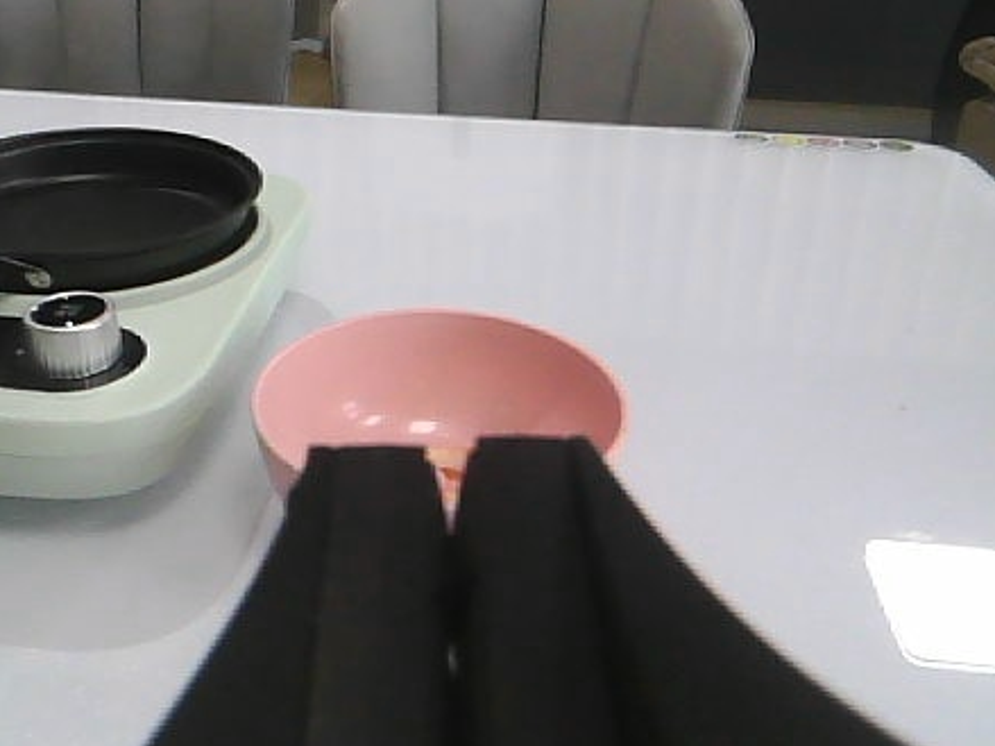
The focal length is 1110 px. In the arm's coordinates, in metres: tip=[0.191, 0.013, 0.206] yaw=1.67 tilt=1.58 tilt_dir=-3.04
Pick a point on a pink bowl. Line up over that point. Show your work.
Pink bowl: pixel (434, 382)
Spot straight below the gripper: (453, 527)
Error right in the image ≈ -0.003 m
Error up in the image ≈ 0.292 m
Image right, in the arm's axes = (cos(yaw), sin(yaw)) = (cos(1.67), sin(1.67)) = (-0.099, 0.995)
Image up, in the arm's axes = (-sin(yaw), cos(yaw)) = (-0.995, -0.099)
Move = error right × image right + error up × image up = -0.003 × (-0.099, 0.995) + 0.292 × (-0.995, -0.099) = (-0.290, -0.032) m
Target = tip + move = (0.191, 0.013) + (-0.290, -0.032) = (-0.099, -0.019) m
Distance to move = √((-0.290)² + (-0.032)²) = 0.292 m
Already lined up (within 0.02 m)? 0.292 ≥ 0.02, so no
